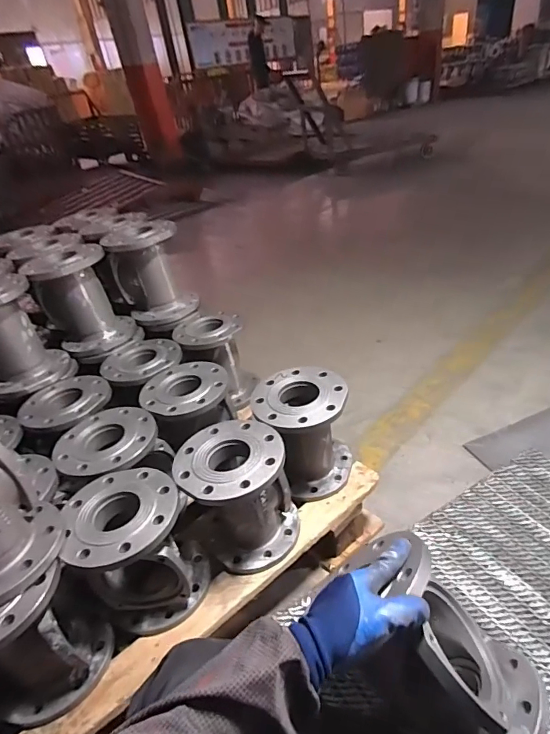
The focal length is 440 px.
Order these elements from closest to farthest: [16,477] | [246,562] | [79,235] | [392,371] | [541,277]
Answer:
[16,477] → [246,562] → [79,235] → [392,371] → [541,277]

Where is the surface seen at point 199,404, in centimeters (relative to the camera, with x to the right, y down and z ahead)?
(-15.4, 8.4, 92.8)

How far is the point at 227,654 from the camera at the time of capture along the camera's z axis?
389mm

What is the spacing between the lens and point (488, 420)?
1333 mm

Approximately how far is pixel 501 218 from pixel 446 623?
90.85 inches

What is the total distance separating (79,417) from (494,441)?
1113mm

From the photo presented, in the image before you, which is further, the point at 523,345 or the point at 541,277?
the point at 541,277

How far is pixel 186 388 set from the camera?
100.4 cm

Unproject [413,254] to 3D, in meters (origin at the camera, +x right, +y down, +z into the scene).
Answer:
(0.767, -0.596, 2.449)

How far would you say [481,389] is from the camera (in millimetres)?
1547

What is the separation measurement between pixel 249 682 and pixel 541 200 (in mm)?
2484

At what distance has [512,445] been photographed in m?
1.219

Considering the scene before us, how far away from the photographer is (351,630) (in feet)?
1.201

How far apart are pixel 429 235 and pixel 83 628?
8.079 feet

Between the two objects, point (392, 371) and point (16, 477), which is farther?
point (392, 371)

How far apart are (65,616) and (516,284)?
2.295m

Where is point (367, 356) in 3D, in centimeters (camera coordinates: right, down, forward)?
(38.8, -3.4, 181.1)

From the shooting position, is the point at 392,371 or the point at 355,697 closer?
the point at 355,697

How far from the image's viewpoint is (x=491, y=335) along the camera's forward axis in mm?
1843

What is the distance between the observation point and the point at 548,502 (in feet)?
2.654

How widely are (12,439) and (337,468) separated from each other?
2.237 ft

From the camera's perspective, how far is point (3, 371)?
3.724 ft

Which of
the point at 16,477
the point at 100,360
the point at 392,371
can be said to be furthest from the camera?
the point at 392,371
